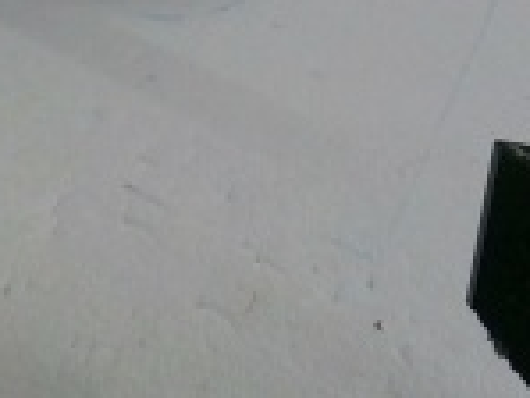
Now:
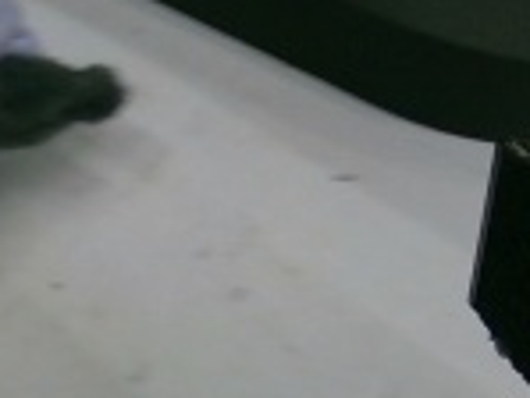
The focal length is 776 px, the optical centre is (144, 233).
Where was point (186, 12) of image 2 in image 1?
out of view
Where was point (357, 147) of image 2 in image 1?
out of view
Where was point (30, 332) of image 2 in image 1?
out of view
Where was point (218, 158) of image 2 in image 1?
out of view
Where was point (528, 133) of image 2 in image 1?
out of view
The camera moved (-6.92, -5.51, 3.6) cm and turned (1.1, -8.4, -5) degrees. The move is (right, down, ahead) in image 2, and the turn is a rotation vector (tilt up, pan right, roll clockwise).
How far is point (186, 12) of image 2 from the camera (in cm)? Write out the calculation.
Match in image 1: out of view, so can't triangulate
Depth ~ 25.6 cm
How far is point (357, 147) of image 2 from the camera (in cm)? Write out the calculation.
Match in image 1: out of view, so can't triangulate
Depth ~ 22.0 cm
